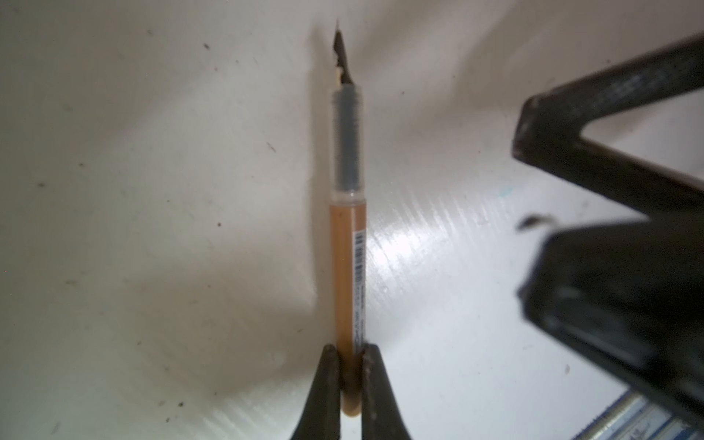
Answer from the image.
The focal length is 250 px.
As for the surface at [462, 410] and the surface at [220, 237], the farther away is the surface at [462, 410].
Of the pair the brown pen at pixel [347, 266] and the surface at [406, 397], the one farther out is the surface at [406, 397].
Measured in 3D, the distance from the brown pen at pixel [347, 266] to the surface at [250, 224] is 1.4 in.
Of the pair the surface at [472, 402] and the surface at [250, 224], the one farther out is the surface at [472, 402].
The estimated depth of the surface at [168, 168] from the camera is 2.9 in.
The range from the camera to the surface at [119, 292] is 3.0 in.
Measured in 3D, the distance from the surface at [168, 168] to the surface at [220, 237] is 1.0 in.
